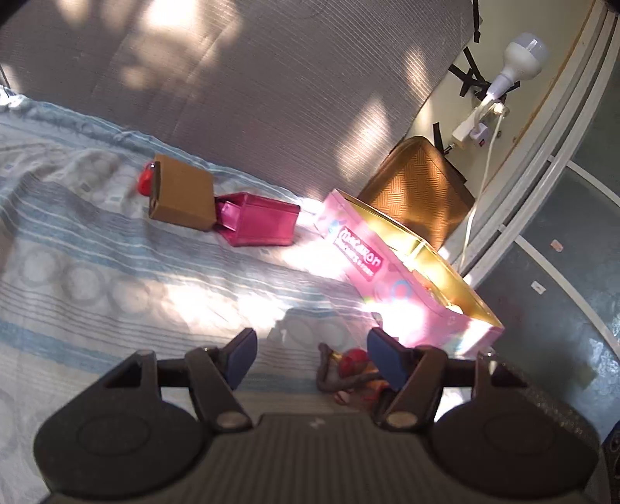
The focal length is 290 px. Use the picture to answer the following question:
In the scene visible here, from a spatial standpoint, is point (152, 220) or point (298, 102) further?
point (298, 102)

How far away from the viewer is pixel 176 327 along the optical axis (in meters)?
0.16

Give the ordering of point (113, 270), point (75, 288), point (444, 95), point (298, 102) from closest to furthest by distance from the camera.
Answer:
1. point (75, 288)
2. point (113, 270)
3. point (298, 102)
4. point (444, 95)

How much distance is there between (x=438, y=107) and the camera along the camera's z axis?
18.91 inches

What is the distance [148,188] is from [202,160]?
14.1 centimetres

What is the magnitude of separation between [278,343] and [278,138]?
0.33 metres

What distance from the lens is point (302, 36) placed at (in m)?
0.31

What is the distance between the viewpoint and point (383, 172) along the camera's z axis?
1.710 feet

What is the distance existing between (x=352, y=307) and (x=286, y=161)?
264mm

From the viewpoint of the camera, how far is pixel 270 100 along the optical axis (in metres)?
0.37

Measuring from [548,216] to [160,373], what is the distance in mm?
843

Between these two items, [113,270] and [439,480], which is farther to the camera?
[113,270]

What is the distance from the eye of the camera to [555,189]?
0.56m

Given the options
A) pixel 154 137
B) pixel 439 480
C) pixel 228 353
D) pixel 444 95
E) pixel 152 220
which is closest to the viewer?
pixel 439 480

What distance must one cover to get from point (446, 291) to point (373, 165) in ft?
1.04

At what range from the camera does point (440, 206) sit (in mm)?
635

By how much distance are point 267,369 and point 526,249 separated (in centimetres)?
73.3

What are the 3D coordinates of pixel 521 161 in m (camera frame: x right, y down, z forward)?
(0.590, -0.299, 0.635)

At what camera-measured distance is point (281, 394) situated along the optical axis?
169mm

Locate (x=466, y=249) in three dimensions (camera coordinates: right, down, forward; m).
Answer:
(0.443, -0.046, 0.770)

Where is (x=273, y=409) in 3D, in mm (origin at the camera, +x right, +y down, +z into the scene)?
(-25, 86, 155)

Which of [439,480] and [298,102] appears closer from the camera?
[439,480]

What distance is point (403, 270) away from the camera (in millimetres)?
328
